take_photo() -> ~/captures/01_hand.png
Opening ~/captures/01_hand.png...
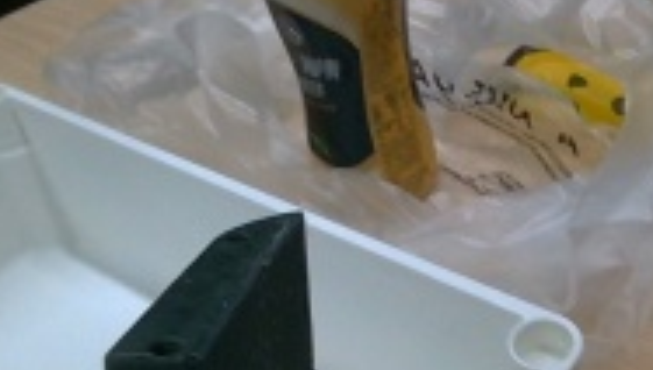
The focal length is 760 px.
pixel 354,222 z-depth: 33.4 centimeters
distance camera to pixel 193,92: 33.2 centimeters
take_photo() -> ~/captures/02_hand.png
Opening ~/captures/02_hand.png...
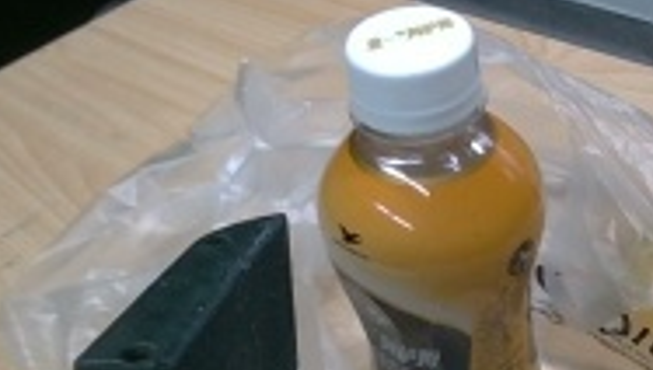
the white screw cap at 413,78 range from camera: 16.1 centimeters
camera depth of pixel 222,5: 57.0 centimeters
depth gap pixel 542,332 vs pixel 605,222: 4.9 centimeters
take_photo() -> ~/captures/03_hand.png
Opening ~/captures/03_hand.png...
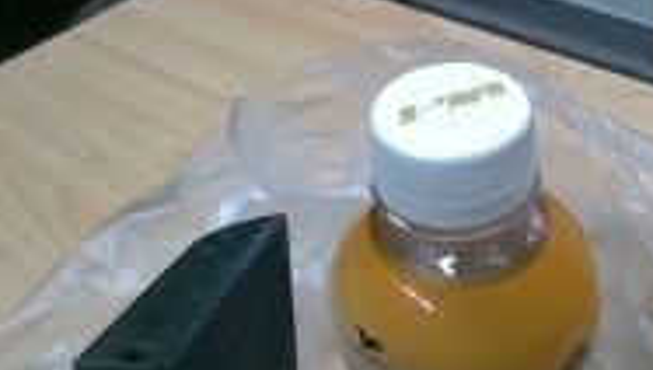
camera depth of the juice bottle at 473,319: 14.0 centimeters
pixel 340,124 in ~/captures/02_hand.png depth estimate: 28.9 centimeters
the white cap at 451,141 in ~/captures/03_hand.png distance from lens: 12.7 centimeters
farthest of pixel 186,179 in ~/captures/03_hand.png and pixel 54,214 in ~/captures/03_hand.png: Pixel 54,214 in ~/captures/03_hand.png
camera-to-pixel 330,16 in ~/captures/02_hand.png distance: 53.2 centimeters
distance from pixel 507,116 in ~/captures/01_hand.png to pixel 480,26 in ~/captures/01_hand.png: 5.2 centimeters
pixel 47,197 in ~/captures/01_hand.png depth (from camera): 37.5 centimeters
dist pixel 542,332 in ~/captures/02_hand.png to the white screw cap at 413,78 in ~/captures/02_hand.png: 16.6 centimeters
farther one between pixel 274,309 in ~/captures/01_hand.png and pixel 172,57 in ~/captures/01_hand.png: Pixel 172,57 in ~/captures/01_hand.png
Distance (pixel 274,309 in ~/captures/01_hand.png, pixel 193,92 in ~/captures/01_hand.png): 25.2 centimeters
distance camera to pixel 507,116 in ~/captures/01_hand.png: 37.1 centimeters
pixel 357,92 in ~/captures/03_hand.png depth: 28.2 centimeters
